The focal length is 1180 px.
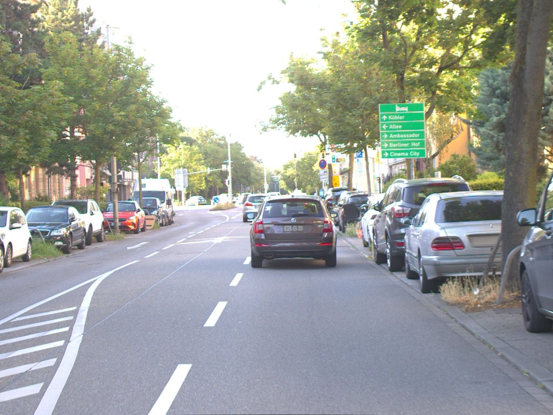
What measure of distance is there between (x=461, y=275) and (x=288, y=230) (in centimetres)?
703

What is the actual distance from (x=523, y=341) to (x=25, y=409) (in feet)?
17.3

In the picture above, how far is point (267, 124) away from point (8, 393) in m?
62.4

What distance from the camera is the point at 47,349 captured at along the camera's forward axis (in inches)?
462

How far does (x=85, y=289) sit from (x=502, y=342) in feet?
31.8

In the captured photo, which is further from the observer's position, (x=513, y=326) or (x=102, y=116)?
(x=102, y=116)

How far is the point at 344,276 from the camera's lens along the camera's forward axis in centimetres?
2092

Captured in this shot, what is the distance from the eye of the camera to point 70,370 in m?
10.2

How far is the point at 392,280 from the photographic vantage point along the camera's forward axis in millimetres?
19784

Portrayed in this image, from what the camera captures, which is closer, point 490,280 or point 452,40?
point 490,280

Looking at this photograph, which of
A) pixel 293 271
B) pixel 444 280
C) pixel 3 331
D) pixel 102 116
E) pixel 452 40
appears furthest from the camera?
pixel 102 116

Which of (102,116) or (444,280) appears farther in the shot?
(102,116)

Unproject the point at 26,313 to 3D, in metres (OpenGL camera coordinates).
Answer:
(-3.40, -1.43, -16.13)

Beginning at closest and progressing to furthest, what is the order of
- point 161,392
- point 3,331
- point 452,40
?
point 161,392 → point 3,331 → point 452,40

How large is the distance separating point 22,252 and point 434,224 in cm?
1477

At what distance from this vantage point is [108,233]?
143 ft

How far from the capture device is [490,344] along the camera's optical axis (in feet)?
37.8

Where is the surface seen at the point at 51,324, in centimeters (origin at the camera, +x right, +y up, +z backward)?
(-271, -140, -1424)

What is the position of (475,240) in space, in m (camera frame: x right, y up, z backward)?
(2.67, -0.44, -15.88)

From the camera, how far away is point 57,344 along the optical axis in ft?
39.6

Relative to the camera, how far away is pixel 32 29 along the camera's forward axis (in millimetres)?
58974

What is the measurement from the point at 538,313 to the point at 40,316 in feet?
21.7

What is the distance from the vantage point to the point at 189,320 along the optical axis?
14000 millimetres
